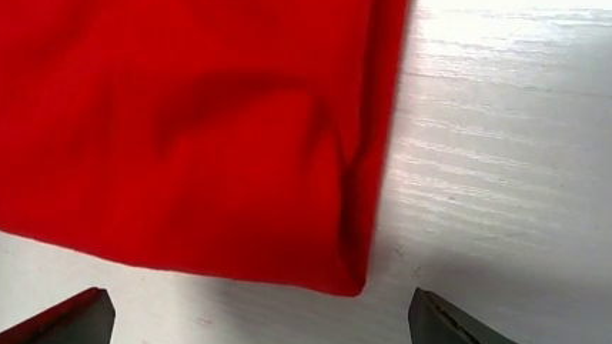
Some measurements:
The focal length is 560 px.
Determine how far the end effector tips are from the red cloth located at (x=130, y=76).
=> 7.7 cm
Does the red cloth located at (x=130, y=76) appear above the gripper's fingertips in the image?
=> yes
